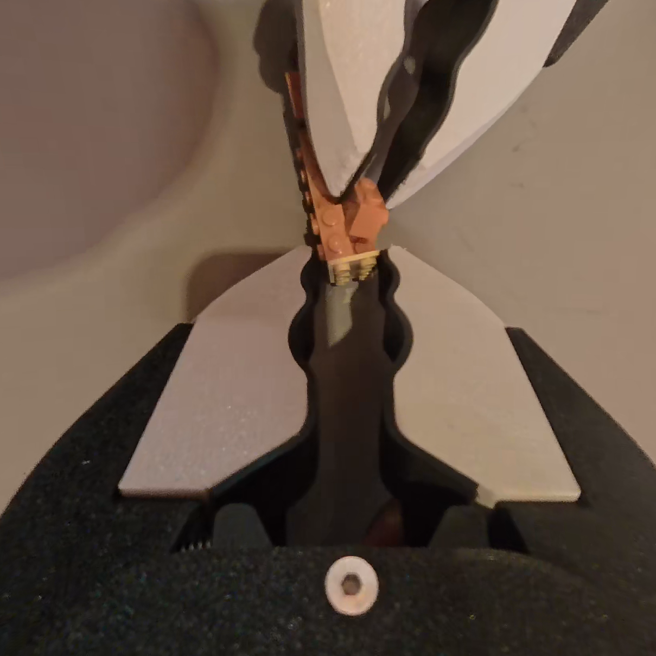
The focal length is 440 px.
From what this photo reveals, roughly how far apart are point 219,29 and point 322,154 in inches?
4.00

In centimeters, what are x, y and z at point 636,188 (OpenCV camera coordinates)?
(12.6, -5.8, 16.7)

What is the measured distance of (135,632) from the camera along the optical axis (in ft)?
0.165

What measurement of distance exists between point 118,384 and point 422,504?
0.058 metres

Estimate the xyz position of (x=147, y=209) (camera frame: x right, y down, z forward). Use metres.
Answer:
(-0.064, -0.044, 0.157)

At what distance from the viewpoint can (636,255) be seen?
0.534 feet

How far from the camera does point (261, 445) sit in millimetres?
72

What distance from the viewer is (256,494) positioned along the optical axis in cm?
7.2

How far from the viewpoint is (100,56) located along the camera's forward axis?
0.538 feet

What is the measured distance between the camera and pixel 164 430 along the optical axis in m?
0.075

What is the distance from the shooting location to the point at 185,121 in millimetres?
162

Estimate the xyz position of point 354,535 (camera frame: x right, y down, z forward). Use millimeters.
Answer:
(9, 64, 145)

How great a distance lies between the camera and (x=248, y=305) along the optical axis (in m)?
0.101

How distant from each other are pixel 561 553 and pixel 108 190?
6.57 inches

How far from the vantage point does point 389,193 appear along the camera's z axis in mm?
123
